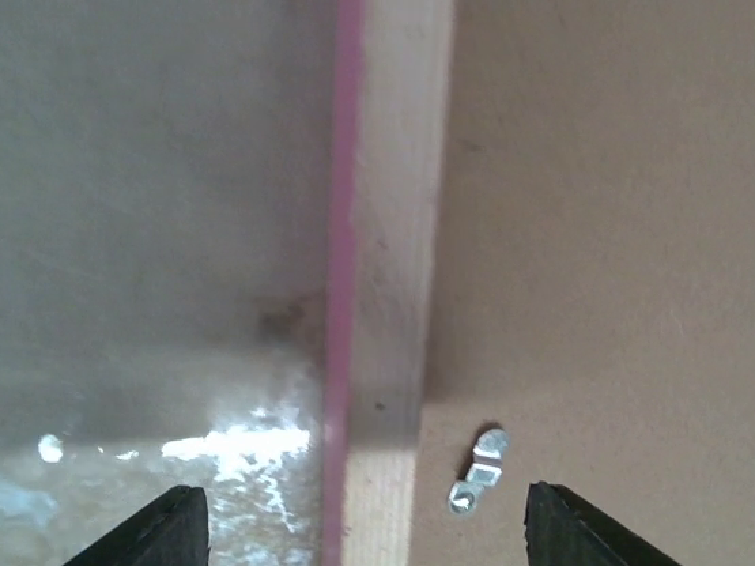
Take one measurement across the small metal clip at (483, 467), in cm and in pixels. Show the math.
Actual span ≈ 2.6 cm
Edge pixels: (458, 514), (504, 430)
Span in pixels = √((504 - 458)² + (514 - 430)²) = 96 px
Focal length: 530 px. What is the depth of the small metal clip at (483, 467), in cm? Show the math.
Depth = focal length · actual span / span in pixels = 530 · 2.6 / 96 = 14.4 cm
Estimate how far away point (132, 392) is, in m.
0.11
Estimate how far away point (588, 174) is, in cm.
11.8
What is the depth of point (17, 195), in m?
0.09
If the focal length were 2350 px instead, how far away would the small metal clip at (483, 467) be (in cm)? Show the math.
Depth = focal length · actual span / span in pixels = 2350 · 2.6 / 96 = 63.6 cm
